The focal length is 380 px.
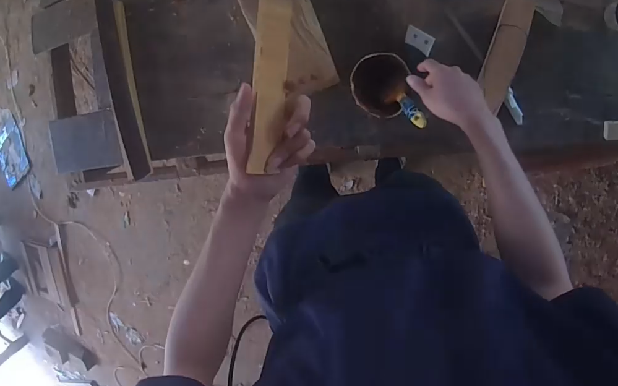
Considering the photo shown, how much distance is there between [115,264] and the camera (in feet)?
6.043

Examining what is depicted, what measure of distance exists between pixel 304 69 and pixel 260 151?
0.336 metres

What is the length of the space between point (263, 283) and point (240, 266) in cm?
10.5

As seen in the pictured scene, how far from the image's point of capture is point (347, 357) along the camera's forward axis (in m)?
0.292

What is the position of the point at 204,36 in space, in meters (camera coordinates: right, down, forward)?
(-0.233, -0.345, 0.771)

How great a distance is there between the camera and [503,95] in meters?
0.720

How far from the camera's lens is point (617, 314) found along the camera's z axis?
0.867ft

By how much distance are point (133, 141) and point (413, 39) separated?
2.188 ft

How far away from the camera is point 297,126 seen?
42.7 cm

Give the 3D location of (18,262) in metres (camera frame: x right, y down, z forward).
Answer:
(-1.978, 0.458, 1.992)

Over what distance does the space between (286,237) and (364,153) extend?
326mm

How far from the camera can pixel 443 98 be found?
1.655ft

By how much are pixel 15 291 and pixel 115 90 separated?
7.558ft

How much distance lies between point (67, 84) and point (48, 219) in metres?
1.300

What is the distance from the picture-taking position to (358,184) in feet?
4.911

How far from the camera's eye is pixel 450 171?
4.817ft

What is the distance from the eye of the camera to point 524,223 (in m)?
0.411

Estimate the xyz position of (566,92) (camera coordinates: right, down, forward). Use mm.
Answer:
(580, -230, 696)
